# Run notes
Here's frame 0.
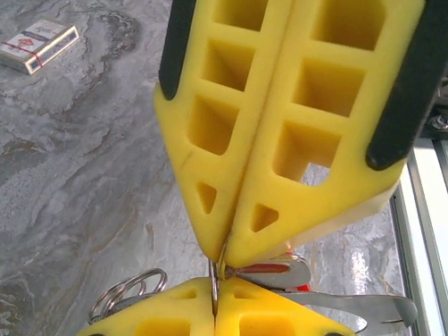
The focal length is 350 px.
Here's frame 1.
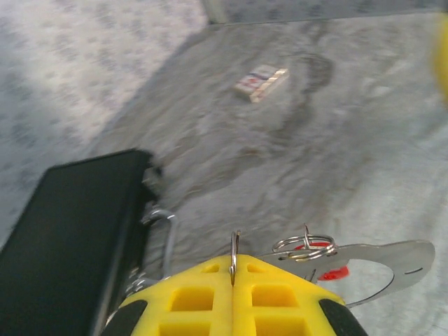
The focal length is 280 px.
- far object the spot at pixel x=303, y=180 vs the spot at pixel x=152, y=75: The spot at pixel x=152, y=75
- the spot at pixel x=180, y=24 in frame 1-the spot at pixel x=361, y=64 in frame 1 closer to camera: The spot at pixel x=361, y=64 in frame 1
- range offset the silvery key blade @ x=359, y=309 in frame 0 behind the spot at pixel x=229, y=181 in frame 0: 0.05 meters
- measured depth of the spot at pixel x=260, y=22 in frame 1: 0.68 meters
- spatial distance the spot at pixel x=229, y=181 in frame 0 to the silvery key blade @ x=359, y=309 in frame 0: 0.08 meters
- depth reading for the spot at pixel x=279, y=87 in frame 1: 0.51 meters
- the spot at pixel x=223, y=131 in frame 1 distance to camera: 0.48 meters
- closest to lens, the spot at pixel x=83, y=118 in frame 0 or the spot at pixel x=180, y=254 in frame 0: The spot at pixel x=180, y=254 in frame 0
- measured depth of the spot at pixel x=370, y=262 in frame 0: 0.27 meters
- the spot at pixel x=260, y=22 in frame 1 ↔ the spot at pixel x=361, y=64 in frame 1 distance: 0.32 meters
